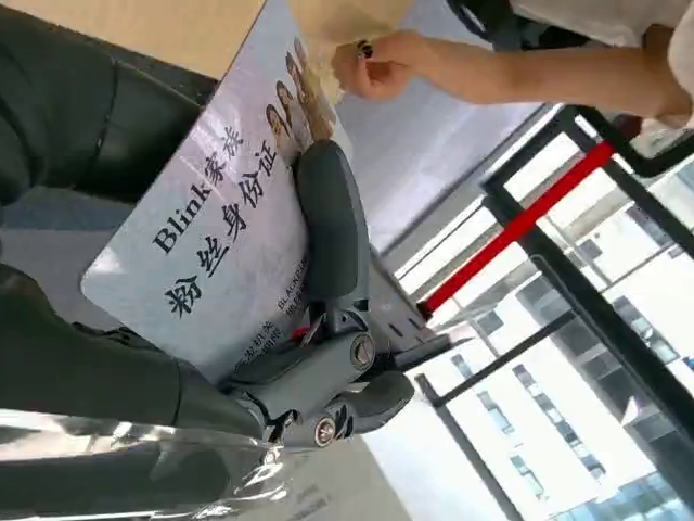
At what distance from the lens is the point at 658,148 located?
3.249ft

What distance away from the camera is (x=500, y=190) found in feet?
11.990

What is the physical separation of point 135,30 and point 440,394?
12.757 ft

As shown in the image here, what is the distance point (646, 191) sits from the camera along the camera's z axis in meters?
3.047

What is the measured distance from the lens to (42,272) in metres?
1.729

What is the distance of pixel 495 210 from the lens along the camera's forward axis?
3.661 meters

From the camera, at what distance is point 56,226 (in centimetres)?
158.4

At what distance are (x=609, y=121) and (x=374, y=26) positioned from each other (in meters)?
0.678

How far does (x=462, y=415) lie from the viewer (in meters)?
3.818

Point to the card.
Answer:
[215,232]

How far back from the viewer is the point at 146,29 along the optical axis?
1.295 ft

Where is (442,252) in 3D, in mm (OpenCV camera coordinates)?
(810, -68, 4025)

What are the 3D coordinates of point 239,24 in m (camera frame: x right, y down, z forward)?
(-0.103, -0.226, 0.444)
